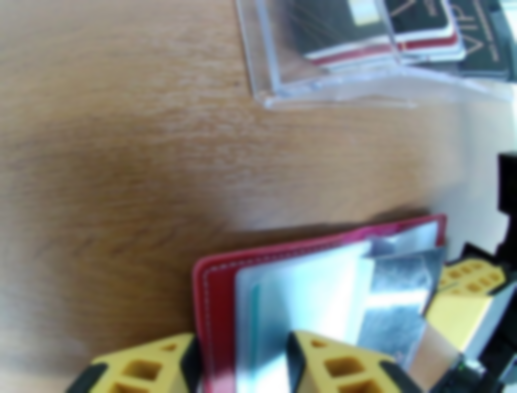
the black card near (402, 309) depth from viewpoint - 10.5 cm.
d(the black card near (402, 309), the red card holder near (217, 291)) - 8.9 cm.
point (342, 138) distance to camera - 9.9 cm.
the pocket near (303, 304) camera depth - 9.3 cm.
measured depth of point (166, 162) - 7.5 cm.
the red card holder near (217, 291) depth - 8.1 cm.
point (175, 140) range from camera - 7.5 cm.
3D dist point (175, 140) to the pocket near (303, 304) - 7.0 cm.
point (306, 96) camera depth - 8.1 cm.
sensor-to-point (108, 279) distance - 7.3 cm.
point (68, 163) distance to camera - 6.3 cm.
